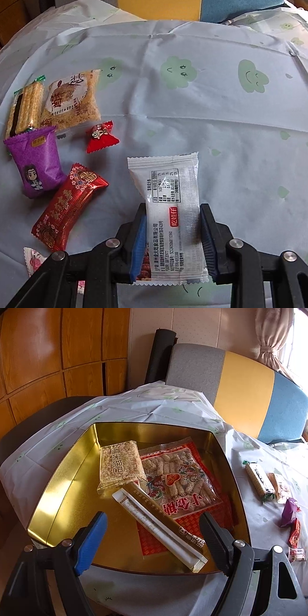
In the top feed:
From the lens, the white packet at (170,214) is about eleven centimetres away.
In camera coordinates, point (234,21) has a depth of fifty-seven centimetres.
As for point (205,86) and point (178,212), the farther away is point (205,86).
A straight line from point (53,59) to point (32,93) would be eleven centimetres long.
Point (32,93) is at a depth of twenty centimetres.
From where the picture was taken, point (133,54) is about twenty-three centimetres away.
The extra depth of point (53,59) over point (223,244) is eighteen centimetres.
